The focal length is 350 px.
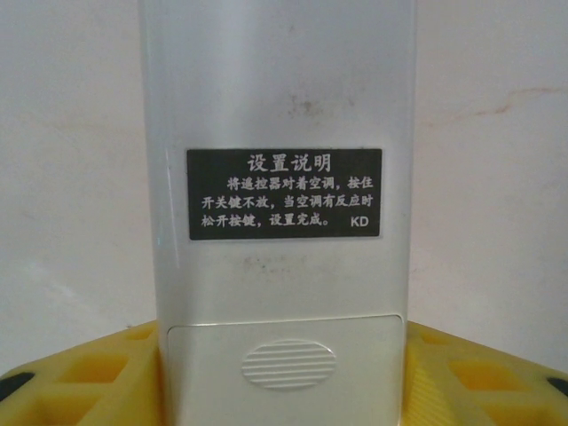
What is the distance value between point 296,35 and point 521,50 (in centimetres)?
13.0

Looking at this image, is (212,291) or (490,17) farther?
(490,17)

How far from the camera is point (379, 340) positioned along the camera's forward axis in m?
0.07

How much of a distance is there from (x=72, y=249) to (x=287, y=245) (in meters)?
0.10

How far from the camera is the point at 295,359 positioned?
0.07 metres

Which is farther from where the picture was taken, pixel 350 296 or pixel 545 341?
pixel 545 341

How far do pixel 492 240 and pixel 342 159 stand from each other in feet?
0.34

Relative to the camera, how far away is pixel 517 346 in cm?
13.8

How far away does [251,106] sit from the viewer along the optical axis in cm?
6.5

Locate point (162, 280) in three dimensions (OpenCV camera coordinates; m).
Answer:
(-0.023, 0.013, 0.068)

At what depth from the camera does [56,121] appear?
0.13 m

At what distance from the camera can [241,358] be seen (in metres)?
0.07

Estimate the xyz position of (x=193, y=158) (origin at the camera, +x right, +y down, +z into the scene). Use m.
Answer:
(-0.017, -0.010, 0.065)

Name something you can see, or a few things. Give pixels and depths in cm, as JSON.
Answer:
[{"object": "remote control", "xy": [279, 177], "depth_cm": 6.7}, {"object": "ridged battery cover", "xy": [288, 364], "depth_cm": 7.1}]

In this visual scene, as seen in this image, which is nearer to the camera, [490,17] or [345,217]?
[345,217]

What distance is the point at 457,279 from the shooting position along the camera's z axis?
13.8 centimetres

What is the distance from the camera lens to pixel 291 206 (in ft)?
0.22

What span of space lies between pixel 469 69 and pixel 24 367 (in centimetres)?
17.3
